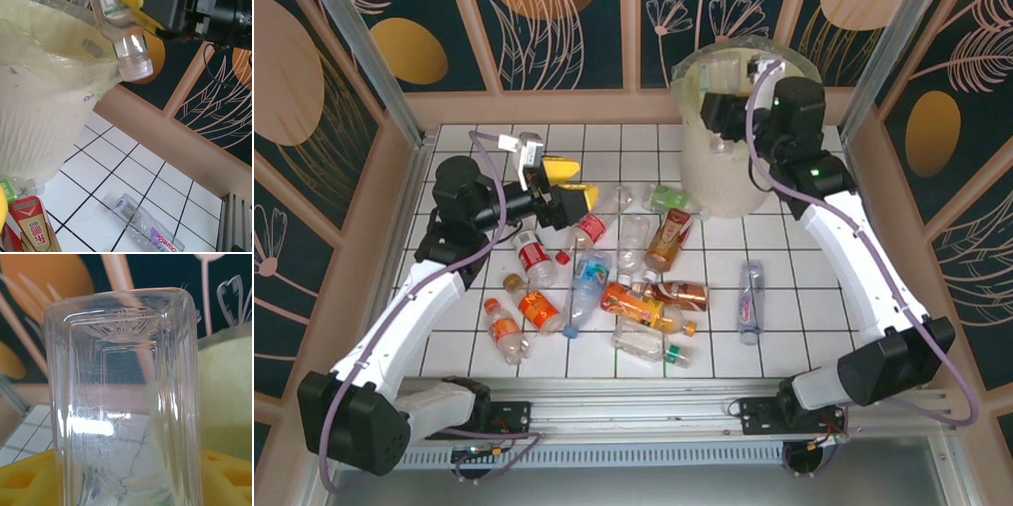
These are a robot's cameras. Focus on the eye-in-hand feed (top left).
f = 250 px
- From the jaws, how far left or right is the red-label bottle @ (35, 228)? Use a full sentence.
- The lateral move that lines the hand up with the red-label bottle @ (35, 228) is 13.8 centimetres to the left.
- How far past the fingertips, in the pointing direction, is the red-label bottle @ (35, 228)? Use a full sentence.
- The fingertips would come level with the red-label bottle @ (35, 228) after a forward move of 18.4 centimetres.
